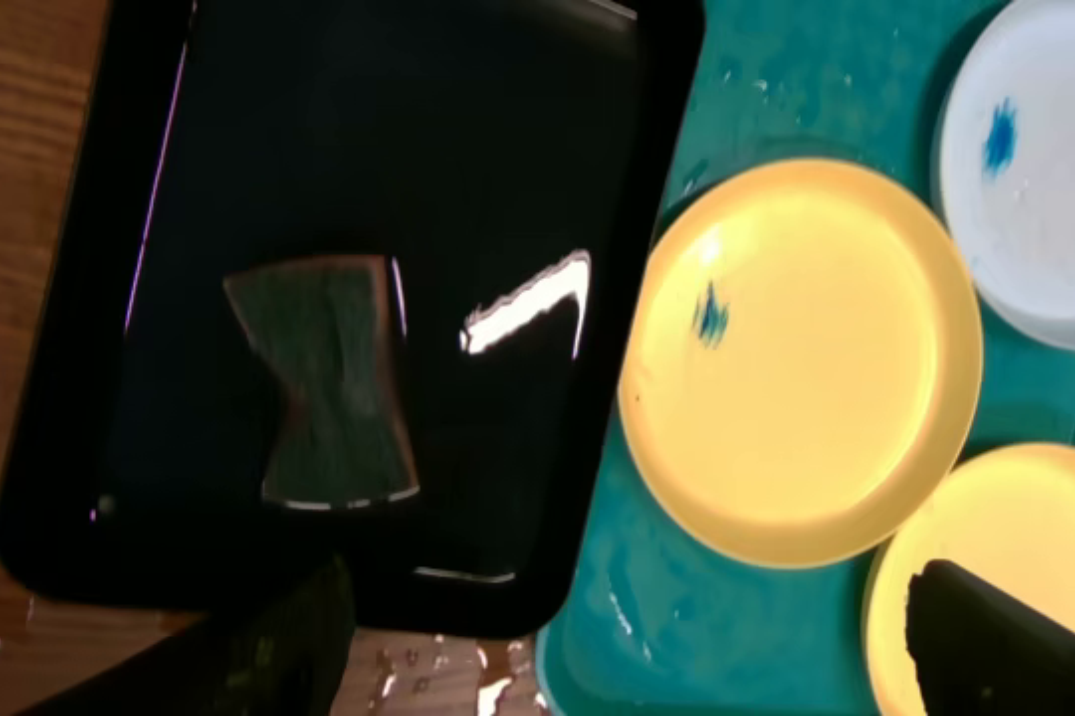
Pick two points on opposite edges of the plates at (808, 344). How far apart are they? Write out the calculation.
Physical size ≈ 19.0 cm
Opposite edges: (757, 566), (851, 163)
Apparent size = √((851 − 757)² + (566 − 163)²) = 414 px
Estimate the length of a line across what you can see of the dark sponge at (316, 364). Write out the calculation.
Physical size ≈ 9.2 cm
Opposite edges: (302, 259), (337, 507)
Apparent size = √((337 − 302)² + (507 − 259)²) = 250 px
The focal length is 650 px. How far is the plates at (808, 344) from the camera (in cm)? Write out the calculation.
Distance = focal length × physical size ÷ apparent size = 650 × 19.0 ÷ 414 = 29.8 cm
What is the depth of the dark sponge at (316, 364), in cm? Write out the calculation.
Distance = focal length × physical size ÷ apparent size = 650 × 9.2 ÷ 250 = 23.9 cm
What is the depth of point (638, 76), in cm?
27.8
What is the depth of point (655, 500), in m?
0.28
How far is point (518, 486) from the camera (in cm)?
28.1
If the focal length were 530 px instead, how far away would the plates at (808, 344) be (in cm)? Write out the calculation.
Distance = focal length × physical size ÷ apparent size = 530 × 19.0 ÷ 414 = 24.3 cm
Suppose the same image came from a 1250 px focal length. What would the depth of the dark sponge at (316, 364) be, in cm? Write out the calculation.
Distance = focal length × physical size ÷ apparent size = 1250 × 9.2 ÷ 250 = 46.0 cm
